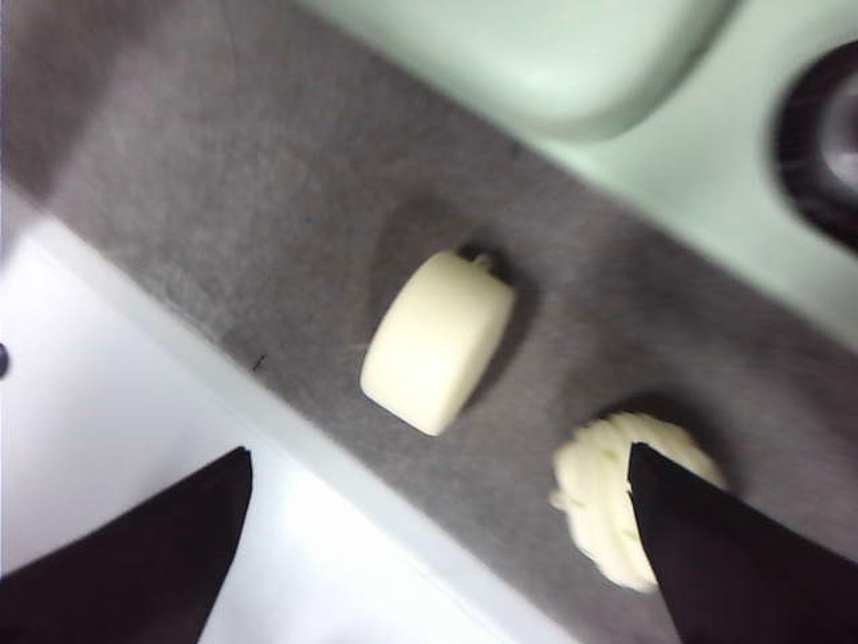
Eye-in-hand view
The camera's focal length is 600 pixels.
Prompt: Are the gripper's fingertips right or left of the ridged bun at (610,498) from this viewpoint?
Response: Left.

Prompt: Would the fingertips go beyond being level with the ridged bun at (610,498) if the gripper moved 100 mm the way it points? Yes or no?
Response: Yes.

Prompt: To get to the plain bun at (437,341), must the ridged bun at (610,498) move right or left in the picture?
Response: Left.

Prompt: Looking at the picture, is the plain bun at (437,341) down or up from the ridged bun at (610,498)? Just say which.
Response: Up.

